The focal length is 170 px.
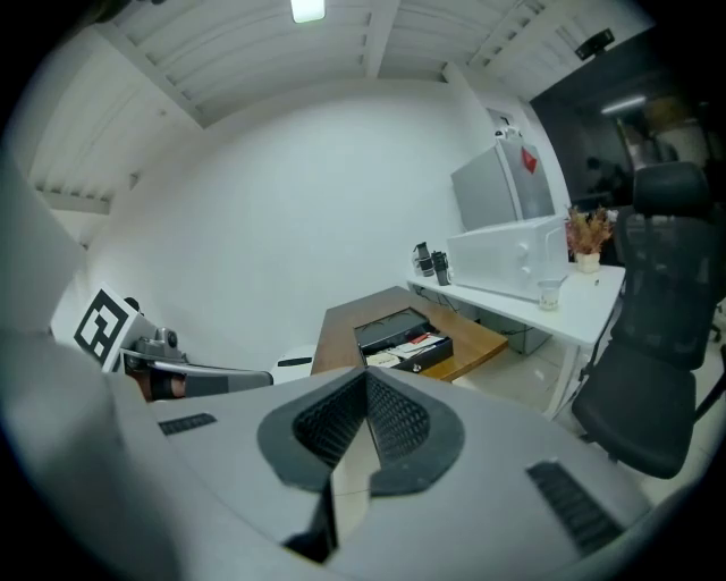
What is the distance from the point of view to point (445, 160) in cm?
121.7

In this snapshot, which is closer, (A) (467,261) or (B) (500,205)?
(A) (467,261)

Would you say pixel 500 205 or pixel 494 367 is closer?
pixel 500 205

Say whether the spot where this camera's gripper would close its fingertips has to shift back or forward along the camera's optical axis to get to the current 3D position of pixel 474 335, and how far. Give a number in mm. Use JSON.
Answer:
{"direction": "forward", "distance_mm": 360}

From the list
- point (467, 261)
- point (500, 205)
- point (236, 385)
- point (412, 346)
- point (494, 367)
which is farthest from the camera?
point (494, 367)

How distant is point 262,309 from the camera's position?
121.4 centimetres

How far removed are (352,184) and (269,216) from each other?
0.661 metres

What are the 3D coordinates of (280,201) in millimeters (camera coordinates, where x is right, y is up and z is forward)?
(-633, 632, 1117)

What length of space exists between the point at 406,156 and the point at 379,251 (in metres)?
0.833

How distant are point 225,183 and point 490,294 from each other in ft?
6.246

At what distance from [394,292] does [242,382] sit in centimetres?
112.6

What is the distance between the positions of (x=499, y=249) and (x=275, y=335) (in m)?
1.512

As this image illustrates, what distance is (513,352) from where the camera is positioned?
1.076 m

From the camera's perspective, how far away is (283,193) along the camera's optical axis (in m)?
1.110

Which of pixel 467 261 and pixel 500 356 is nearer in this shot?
pixel 467 261

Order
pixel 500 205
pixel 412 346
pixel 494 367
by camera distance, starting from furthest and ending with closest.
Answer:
pixel 494 367 → pixel 500 205 → pixel 412 346

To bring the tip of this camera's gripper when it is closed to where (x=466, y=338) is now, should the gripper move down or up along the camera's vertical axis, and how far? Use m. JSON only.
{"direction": "down", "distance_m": 0.106}

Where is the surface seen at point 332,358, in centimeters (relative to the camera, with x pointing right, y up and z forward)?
(-12.4, -26.6, 60.5)

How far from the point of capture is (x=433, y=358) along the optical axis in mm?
412

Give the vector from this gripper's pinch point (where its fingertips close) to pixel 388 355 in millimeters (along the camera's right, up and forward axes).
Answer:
(71, -144, 361)

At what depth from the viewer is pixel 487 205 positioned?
96.5 centimetres

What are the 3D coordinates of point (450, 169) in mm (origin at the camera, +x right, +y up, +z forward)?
(738, 1023, 1236)

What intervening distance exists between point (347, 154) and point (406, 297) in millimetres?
1154

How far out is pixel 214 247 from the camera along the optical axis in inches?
42.95

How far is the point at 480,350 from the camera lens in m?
0.400

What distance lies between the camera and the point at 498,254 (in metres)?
0.522

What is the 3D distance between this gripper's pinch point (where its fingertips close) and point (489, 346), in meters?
0.464
